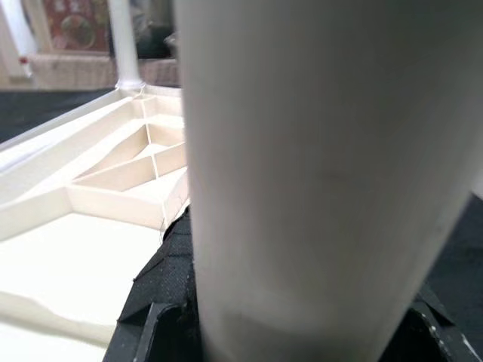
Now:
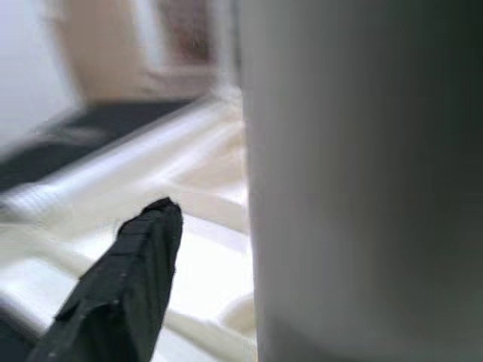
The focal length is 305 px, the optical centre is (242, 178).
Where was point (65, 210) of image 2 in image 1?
out of view
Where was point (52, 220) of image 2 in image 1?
out of view
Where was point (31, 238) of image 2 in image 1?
out of view
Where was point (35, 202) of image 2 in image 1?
out of view
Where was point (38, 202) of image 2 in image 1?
out of view
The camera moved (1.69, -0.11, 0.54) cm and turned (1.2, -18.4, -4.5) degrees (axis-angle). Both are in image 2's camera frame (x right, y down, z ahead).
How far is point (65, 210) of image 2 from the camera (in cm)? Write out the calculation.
In image 1: out of view, so can't triangulate
Estimated depth ≈ 29.6 cm
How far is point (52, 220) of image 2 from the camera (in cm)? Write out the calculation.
In image 1: out of view, so can't triangulate
Estimated depth ≈ 28.4 cm
